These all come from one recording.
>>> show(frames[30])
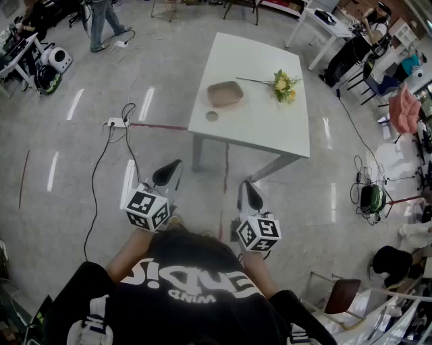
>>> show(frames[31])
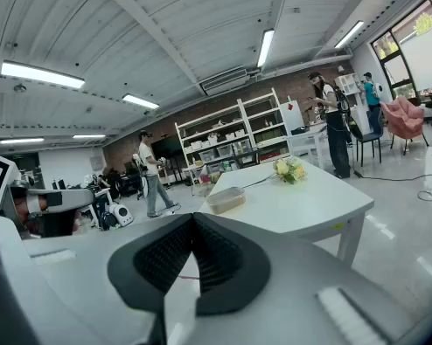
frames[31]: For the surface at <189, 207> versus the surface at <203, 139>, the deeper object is the surface at <203, 139>.
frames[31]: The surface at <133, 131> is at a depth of 4.2m.
